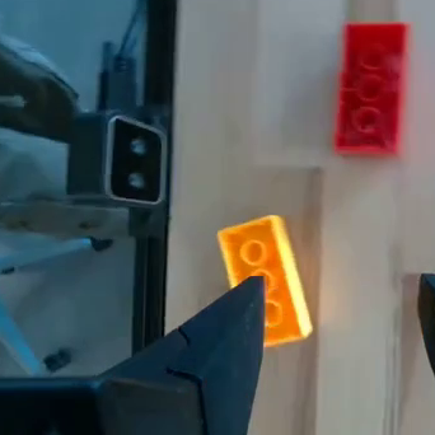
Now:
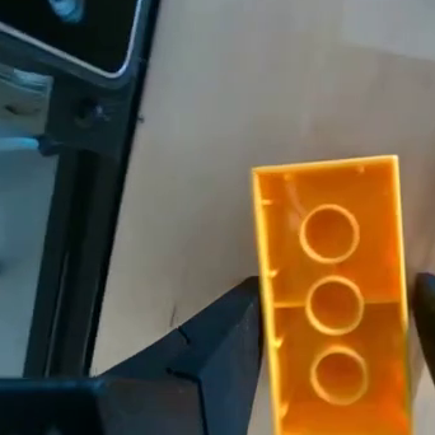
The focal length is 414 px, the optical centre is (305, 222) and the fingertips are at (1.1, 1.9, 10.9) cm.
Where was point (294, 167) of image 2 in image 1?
[236, 226]
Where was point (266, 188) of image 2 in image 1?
[227, 238]
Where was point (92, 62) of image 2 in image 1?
[148, 199]
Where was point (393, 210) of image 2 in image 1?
[277, 247]
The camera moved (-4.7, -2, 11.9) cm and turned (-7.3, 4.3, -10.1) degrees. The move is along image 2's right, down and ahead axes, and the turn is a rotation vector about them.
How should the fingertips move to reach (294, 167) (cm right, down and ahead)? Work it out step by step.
Same point in image 1: (236, 226)
Lens distortion: small
Without the rotation = (236, 226) rotated by (7.3, -4.3, 10.1) degrees = (208, 158)
Disparity in x = 208 - 294 = -86 px
Pixels from centre = 208 - 305 = -97 px
Depth = (focal length * move right - pixels from centre * move ahead) / disparity = (414 * (-4.7) - (-97) * 11.9) / (-86) = (-1945.8 - (-1154.3)) / (-86) = -791.5 / (-86) = 9.2 cm
Right of the camera = (x - centre x) * depth / focal length = (294 - 305) * 9.2 / 414 = -0.2 cm
Down from the camera = (y - centre y) * depth / focal length = (167 - 222) * 9.2 / 414 = -1.2 cm
From the fingertips = (right, down, depth) - fingertips = (-0.2, -1.2, 9.2) - (1.1, 1.9, 10.9) = (-1.3, -3.1, -1.7) cm
Would closing now pinch that exact spot? no
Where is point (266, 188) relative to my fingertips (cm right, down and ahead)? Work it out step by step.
Same point in image 1: (227, 238)
Lens distortion: small
Without the rotation = (227, 238) rotated by (7.3, -4.3, 10.1) degrees = (197, 168)
Disparity in x = 197 - 266 = -69 px
Pixels from centre = 197 - 305 = -108 px
Depth = (focal length * move right - pixels from centre * move ahead) / disparity = (414 * (-4.7) - (-108) * 11.9) / (-69) = (-1945.8 - (-1285.2)) / (-69) = -660.6 / (-69) = 9.6 cm
Right of the camera = (x - centre x) * depth / focal length = (266 - 305) * 9.6 / 414 = -0.9 cm
Down from the camera = (y - centre y) * depth / focal length = (188 - 222) * 9.6 / 414 = -0.8 cm
From the fingertips = (right, down, depth) - fingertips = (-0.9, -0.8, 9.6) - (1.1, 1.9, 10.9) = (-2.0, -2.7, -1.3) cm
Would closing now pinch that exact spot? no
